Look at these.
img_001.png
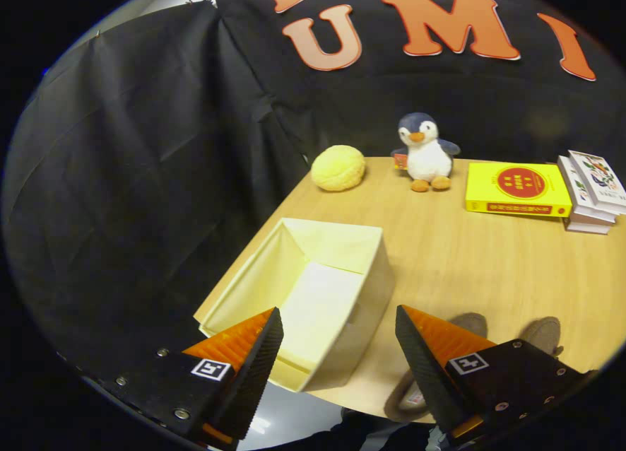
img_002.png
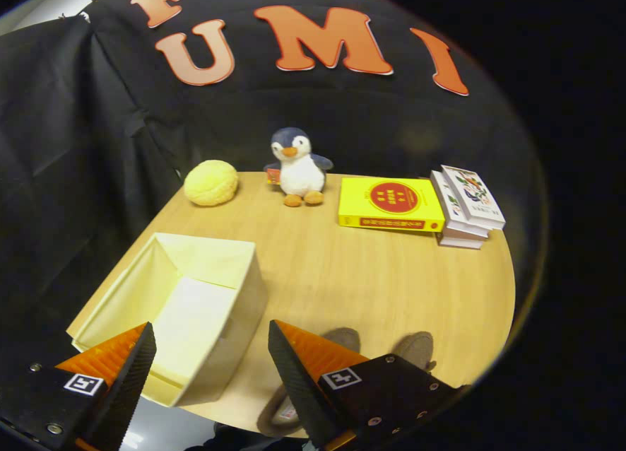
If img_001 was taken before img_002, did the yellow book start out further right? Yes
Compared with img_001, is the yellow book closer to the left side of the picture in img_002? Yes
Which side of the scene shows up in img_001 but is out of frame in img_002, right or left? Left
